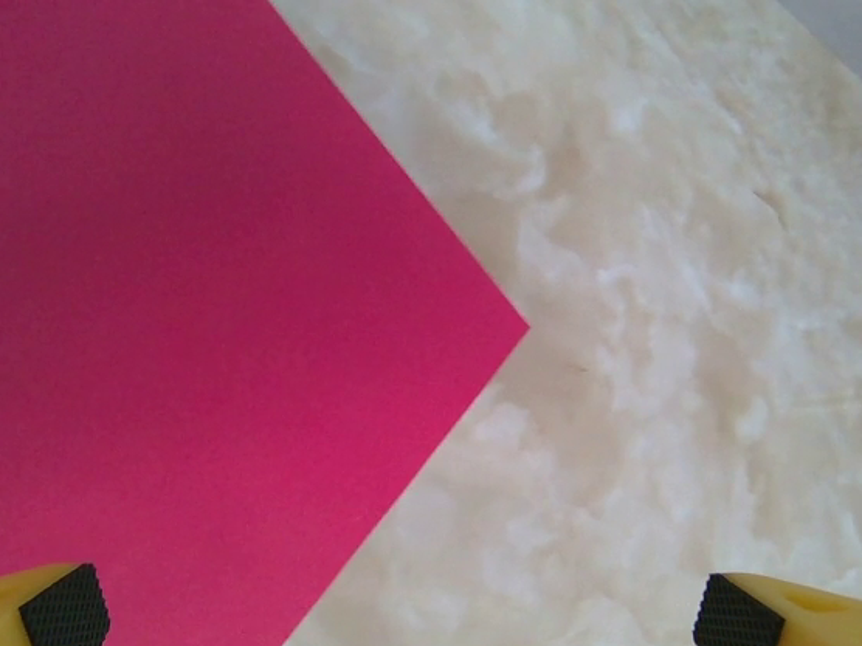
Looking through the camera, the paper @ (160, 310) is about 0.150 meters away.
In my own camera frame, to point at the paper @ (160, 310) I have to go up.
Taken left-right from the claw, the paper @ (160, 310) is located 0.059 meters to the left.
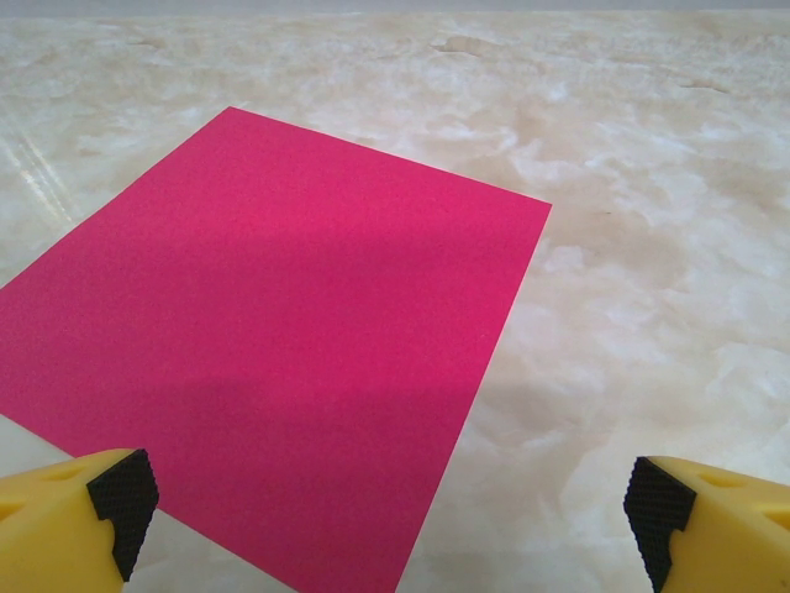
Looking through the camera, the sheet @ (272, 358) is about 0.179 meters away.
Taken left-right from the claw, the sheet is located 0.044 meters to the left.
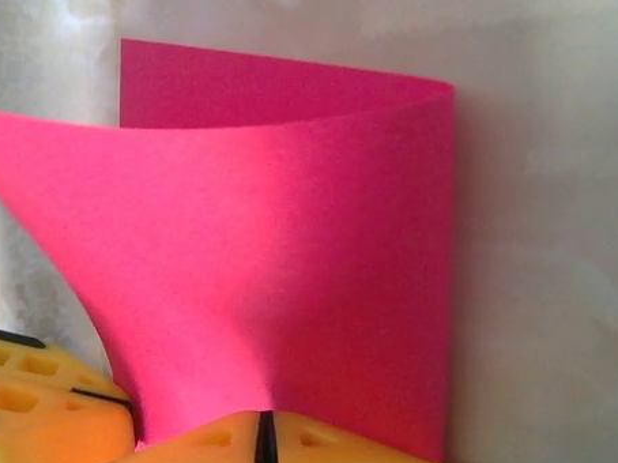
Looking through the camera, the thin magenta-pink paper sheet @ (279, 256) is about 0.083 meters away.
